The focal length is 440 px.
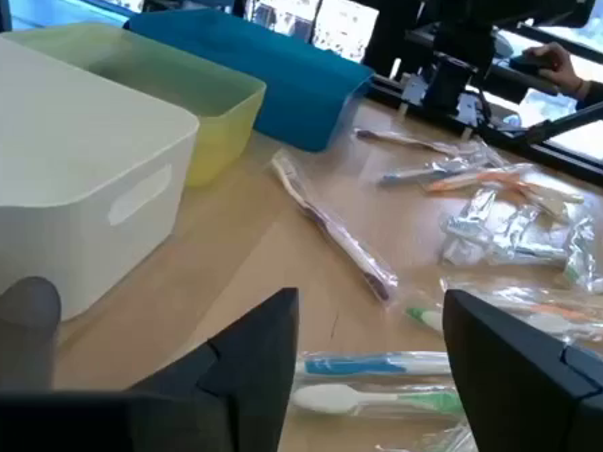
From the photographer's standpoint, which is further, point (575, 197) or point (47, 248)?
point (575, 197)

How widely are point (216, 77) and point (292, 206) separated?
0.513 feet

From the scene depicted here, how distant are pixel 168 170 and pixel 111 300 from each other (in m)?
0.08

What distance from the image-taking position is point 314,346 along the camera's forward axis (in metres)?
0.26

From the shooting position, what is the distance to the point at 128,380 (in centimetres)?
21.7

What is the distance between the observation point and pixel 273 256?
1.055 feet

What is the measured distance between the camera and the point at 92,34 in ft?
1.43

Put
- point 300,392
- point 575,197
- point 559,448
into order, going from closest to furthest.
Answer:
1. point 559,448
2. point 300,392
3. point 575,197

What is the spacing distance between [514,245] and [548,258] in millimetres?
40

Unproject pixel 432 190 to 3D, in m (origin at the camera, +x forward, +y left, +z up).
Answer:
(0.482, -0.148, 0.040)

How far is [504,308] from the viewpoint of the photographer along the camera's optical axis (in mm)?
329

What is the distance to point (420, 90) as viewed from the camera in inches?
28.23

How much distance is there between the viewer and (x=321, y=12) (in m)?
1.18

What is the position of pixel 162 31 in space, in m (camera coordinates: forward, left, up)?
(0.535, 0.166, 0.233)

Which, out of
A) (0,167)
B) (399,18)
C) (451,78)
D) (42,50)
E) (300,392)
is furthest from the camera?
(399,18)

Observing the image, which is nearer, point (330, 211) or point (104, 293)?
point (104, 293)

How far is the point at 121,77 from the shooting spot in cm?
46.0

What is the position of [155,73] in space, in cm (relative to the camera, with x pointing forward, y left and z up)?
(44.9, 14.6, 15.4)

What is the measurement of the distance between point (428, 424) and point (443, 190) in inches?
12.31

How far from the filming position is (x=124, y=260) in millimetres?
259

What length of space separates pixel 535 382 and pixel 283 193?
1.118 feet

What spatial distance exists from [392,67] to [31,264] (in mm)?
1026
